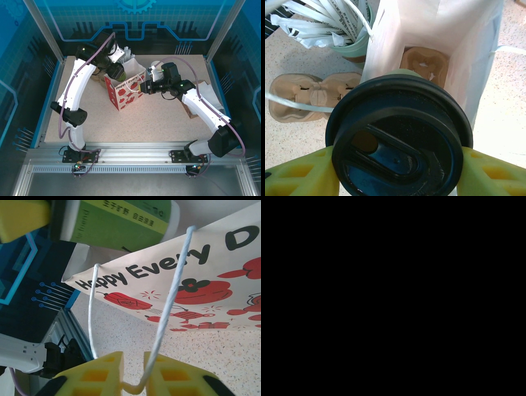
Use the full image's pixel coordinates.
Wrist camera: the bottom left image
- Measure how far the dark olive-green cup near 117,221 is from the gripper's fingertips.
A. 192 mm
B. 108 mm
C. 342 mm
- B
